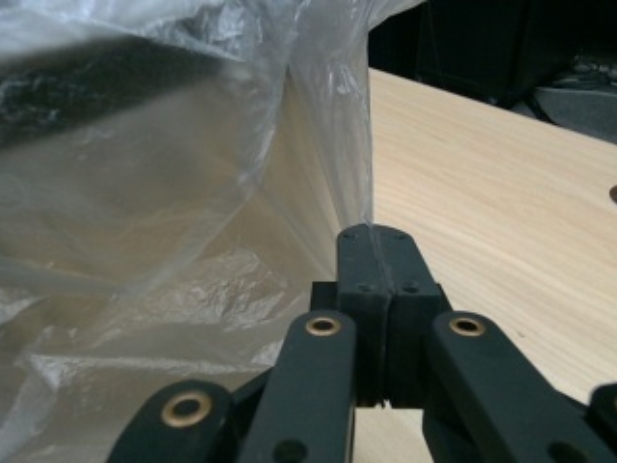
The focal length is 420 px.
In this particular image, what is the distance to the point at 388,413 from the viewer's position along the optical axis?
271mm

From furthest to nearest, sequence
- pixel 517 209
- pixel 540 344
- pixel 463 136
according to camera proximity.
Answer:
1. pixel 463 136
2. pixel 517 209
3. pixel 540 344

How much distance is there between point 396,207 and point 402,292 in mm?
352

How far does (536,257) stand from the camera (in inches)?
13.77

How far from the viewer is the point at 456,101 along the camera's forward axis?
57.7 cm

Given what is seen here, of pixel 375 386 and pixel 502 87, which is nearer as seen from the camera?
pixel 375 386

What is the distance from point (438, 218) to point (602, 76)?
2.08m

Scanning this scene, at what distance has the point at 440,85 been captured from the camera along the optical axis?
6.006ft

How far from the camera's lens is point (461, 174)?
45.0 cm

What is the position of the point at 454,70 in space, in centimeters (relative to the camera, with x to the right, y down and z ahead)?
(62.4, -68.9, 175.0)

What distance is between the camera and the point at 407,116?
0.56m

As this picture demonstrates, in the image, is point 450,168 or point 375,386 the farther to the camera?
point 450,168

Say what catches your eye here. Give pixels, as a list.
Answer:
- bag (118, 145)

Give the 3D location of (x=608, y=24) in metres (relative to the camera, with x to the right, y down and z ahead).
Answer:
(1.401, -0.970, 1.857)

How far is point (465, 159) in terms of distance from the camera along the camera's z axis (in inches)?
18.49

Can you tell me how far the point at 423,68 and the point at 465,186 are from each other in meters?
1.59

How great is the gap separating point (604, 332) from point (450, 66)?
1.70m

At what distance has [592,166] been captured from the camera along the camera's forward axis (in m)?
0.43
